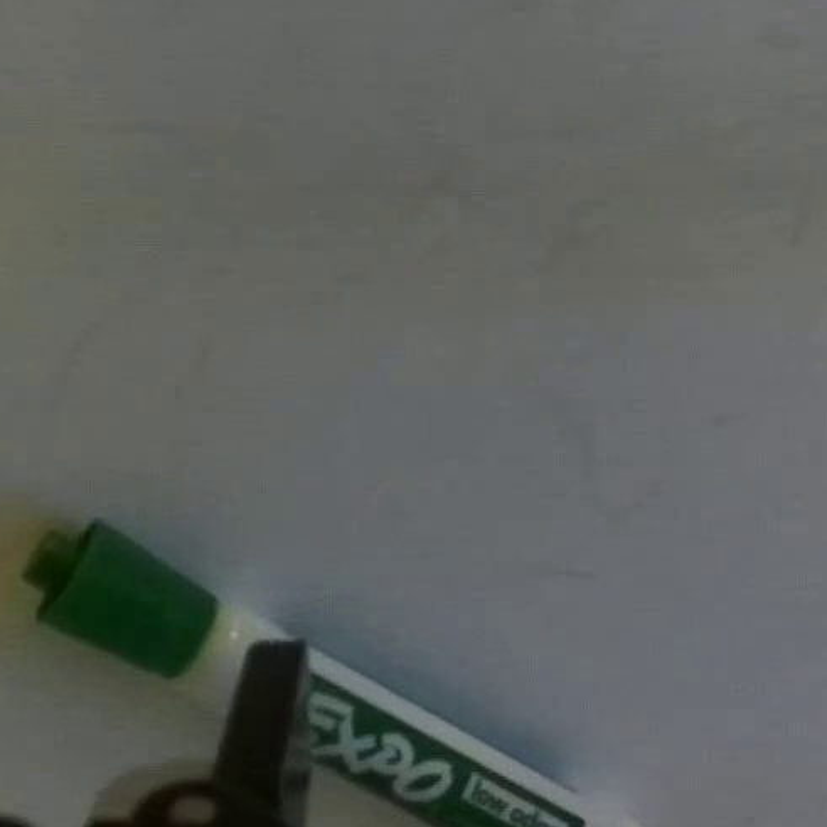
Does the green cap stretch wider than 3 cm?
No.

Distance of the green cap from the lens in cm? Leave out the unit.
19.4

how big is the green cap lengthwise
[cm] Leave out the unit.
3.0

